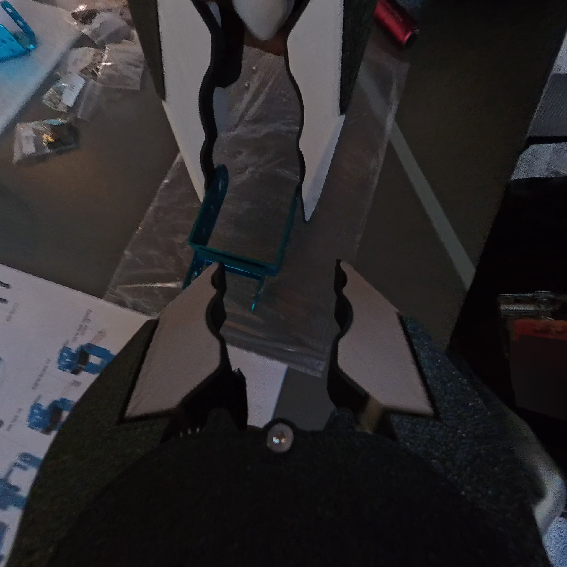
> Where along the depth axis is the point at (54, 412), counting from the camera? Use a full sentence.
The camera sees the point at (54, 412) at a depth of 16.6 centimeters.
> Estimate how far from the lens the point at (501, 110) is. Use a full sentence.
By my estimate, the point at (501, 110) is 20.9 centimeters from the camera.
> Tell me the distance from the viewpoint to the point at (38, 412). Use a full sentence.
The z-distance from the camera to the point at (38, 412) is 16.7 centimeters.
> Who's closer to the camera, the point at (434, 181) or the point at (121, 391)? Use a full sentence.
From the camera's viewpoint, the closer of the point at (434, 181) and the point at (121, 391) is the point at (121, 391).
